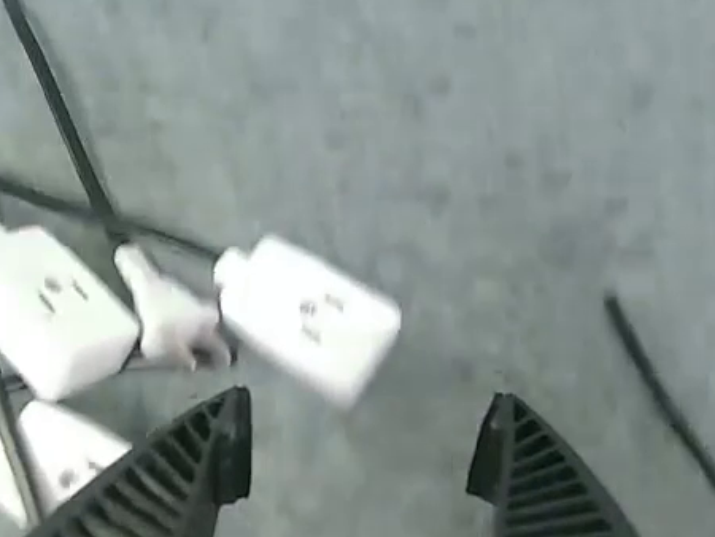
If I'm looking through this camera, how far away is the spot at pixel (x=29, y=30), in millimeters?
Depth: 271 millimeters.
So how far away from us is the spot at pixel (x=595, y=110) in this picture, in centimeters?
Maybe 27 centimeters.
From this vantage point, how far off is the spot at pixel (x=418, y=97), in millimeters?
Estimated at 271 millimeters.
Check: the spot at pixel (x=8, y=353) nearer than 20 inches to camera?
yep
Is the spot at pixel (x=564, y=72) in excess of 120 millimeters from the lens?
yep
